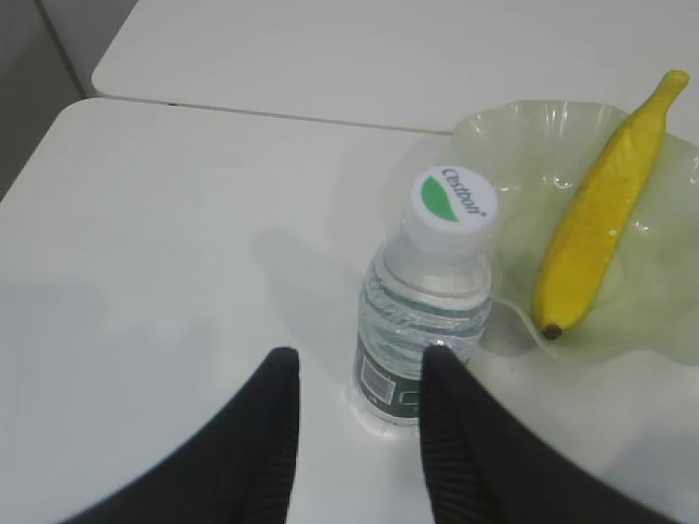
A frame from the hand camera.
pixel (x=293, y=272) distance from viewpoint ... 379 millimeters
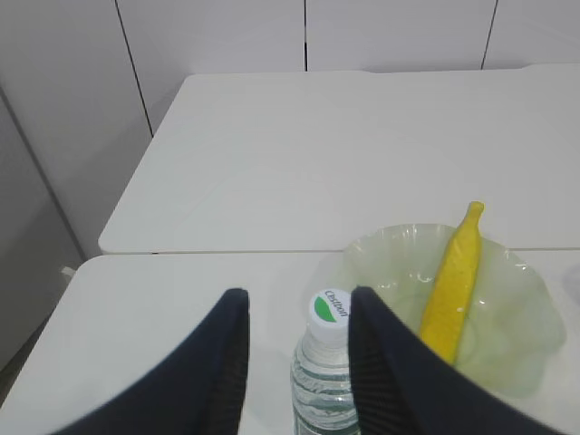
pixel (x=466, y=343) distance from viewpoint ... 455 millimeters
